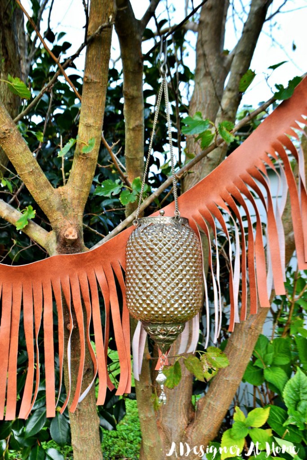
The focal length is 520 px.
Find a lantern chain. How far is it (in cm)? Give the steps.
Location: (170, 140)
Edge pixels: (137, 226), (165, 42)
Size in the image = sqrt((165 - 137)**2 + (226 - 42)**2) = 186 px
Actual size ~ 35.1 cm
Depth = focal length * actual size / size in the image = 520 * 35.1 / 186 = 98.1 cm
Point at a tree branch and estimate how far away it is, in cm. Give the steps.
Location: (236, 361)
Edge pixels: (197, 444), (289, 200)
Size in the image = sqrt((289 - 197)**2 + (444 - 200)**2) = 261 px
Actual size ~ 72.3 cm
Depth = focal length * actual size / size in the image = 520 * 72.3 / 261 = 144.0 cm
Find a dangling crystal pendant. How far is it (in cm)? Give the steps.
Location: (161, 380)
Edge pixels: (161, 355), (164, 404)
Size in the image = sqrt((164 - 161)**2 + (404 - 355)**2) = 49 px
Actual size ~ 8.7 cm
Depth = focal length * actual size / size in the image = 520 * 8.7 / 49 = 92.3 cm
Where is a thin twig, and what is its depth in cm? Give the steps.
Location: (182, 170)
Edge pixels: (91, 248), (273, 96)
Size in the image = sqrt((273 - 91)**2 + (248 - 96)**2) = 237 px
Actual size ~ 51.9 cm
Depth = focal length * actual size / size in the image = 520 * 51.9 / 237 = 113.9 cm
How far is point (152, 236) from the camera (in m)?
0.894
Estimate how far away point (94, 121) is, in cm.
109.7
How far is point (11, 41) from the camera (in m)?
1.397
